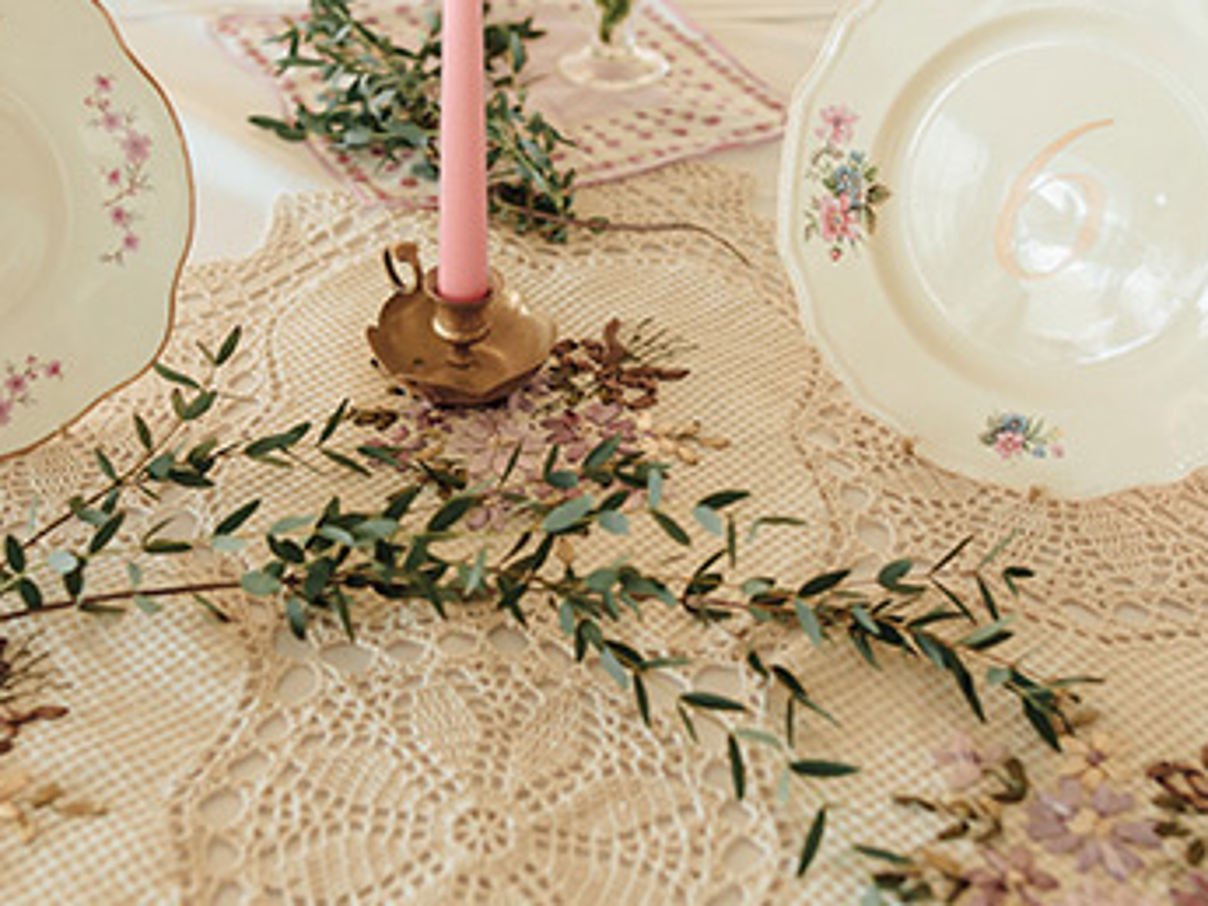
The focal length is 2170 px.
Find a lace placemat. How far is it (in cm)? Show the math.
Pixel: (572, 106)
Opposite edges: (215, 36), (782, 106)
Apparent size = √((782 − 215)² + (106 − 36)²) = 571 px
Actual size ≈ 31.7 cm
Distance from the camera = focal length × actual size ÷ apparent size = 2170 × 31.7 ÷ 571 = 120.5 cm
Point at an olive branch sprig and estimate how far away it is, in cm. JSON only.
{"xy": [449, 571], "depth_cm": 85.2}
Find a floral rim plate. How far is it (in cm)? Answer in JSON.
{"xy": [1073, 201], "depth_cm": 92.1}
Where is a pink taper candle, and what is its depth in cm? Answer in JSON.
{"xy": [463, 78], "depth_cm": 88.9}
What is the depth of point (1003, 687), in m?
0.83
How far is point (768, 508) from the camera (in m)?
0.92
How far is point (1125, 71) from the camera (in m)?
0.91
